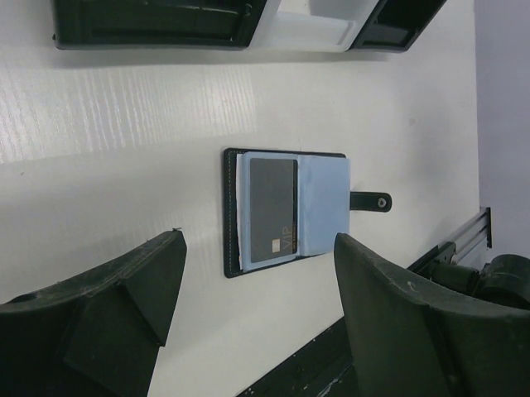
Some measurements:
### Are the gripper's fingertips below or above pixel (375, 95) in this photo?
Below.

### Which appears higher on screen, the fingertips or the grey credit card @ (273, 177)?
The grey credit card @ (273, 177).

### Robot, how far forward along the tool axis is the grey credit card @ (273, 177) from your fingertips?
Roughly 10.9cm.

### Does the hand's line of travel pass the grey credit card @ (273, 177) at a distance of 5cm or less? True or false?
false

